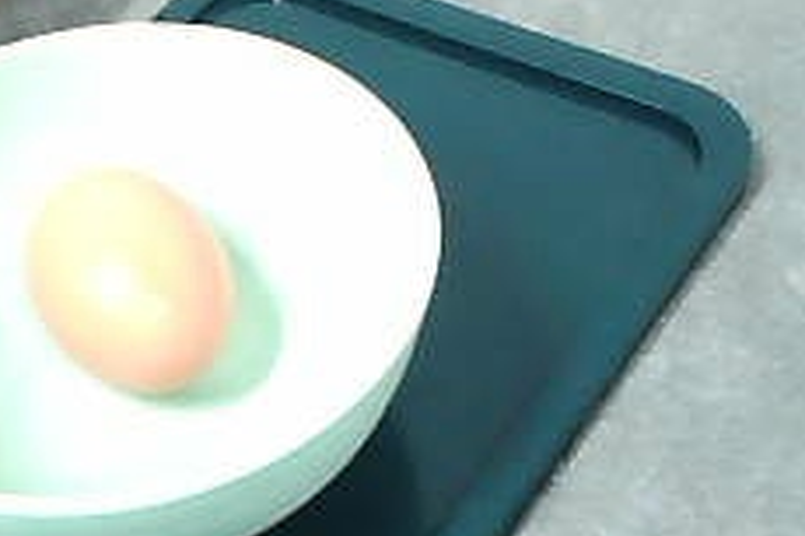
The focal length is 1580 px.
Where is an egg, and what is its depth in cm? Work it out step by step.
Location: (131, 278)
Edges: (48, 197), (211, 360)
Apparent size = √((211 − 48)² + (360 − 197)²) = 231 px
Physical size ≈ 5.3 cm
Depth = focal length × physical size / apparent size = 1580 × 5.3 / 231 = 36.3 cm
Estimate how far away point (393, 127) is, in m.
0.321
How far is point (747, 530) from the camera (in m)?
0.326
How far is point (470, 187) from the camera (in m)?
0.390
